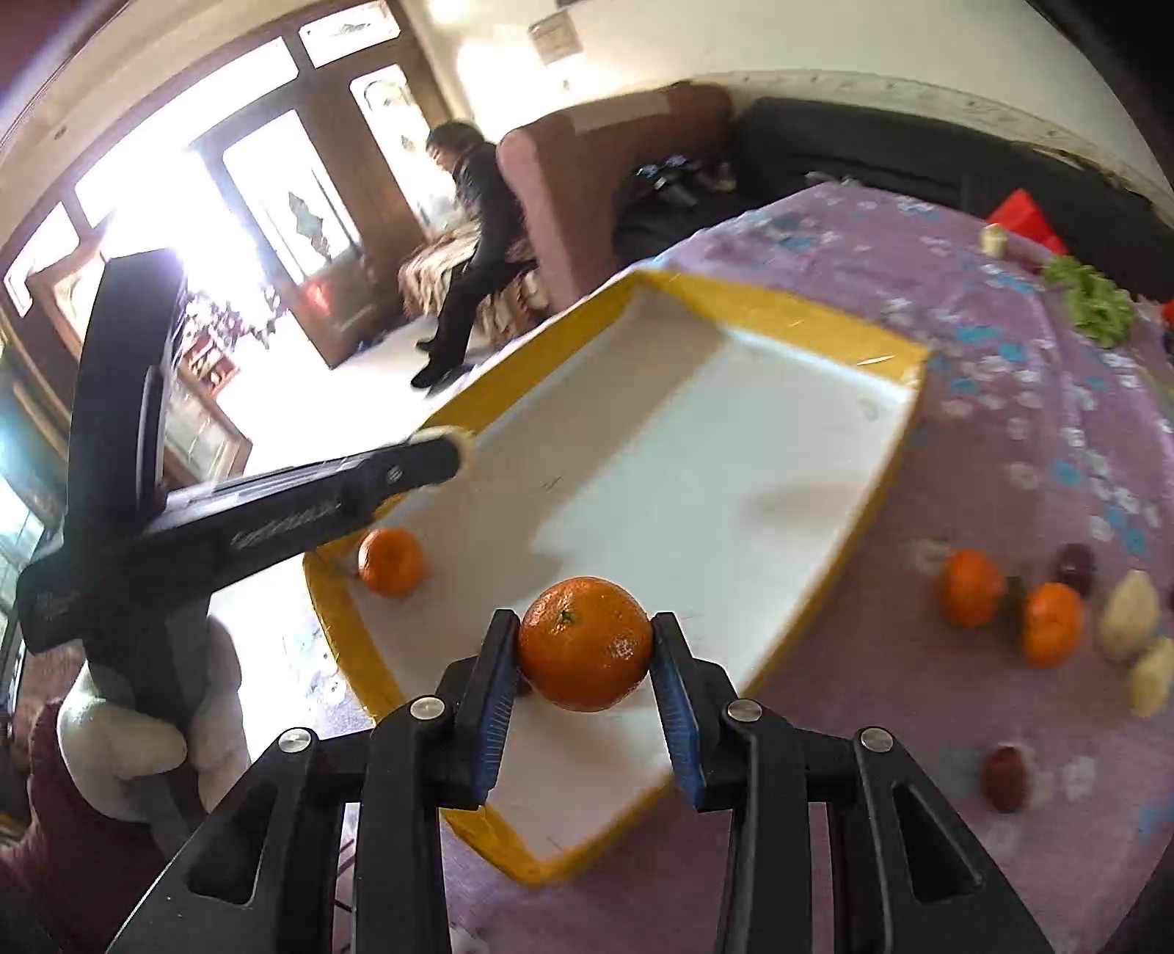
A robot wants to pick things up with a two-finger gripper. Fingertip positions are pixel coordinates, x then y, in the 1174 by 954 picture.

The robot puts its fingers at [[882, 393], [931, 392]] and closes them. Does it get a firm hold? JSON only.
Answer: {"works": true}

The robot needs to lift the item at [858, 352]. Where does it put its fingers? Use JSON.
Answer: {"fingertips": [[882, 411], [932, 435]]}

